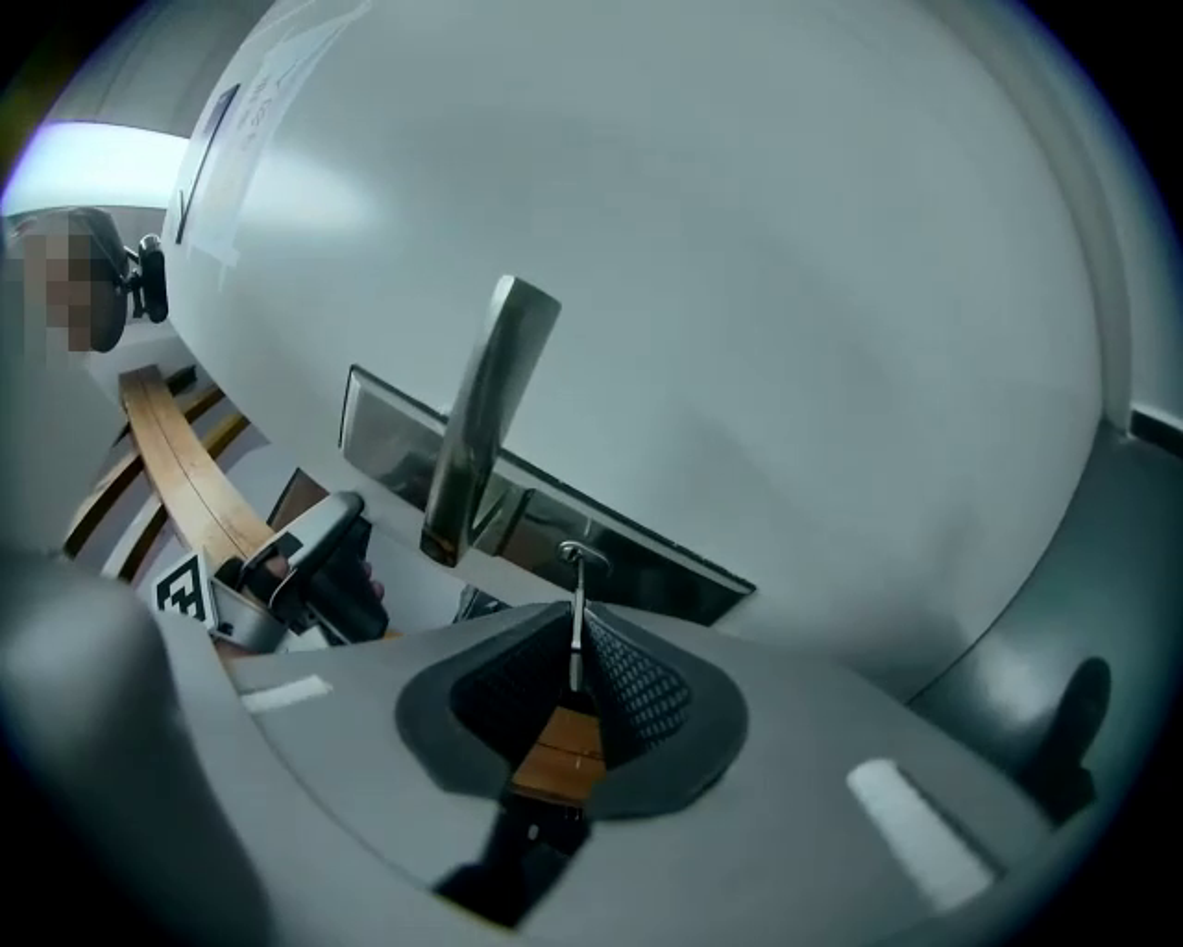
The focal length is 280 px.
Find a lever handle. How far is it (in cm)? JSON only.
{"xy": [483, 422], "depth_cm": 9.6}
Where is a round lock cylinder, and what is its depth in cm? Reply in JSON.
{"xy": [583, 552], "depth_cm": 18.1}
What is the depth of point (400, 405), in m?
0.15
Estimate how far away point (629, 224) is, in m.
0.11
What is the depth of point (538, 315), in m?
0.08
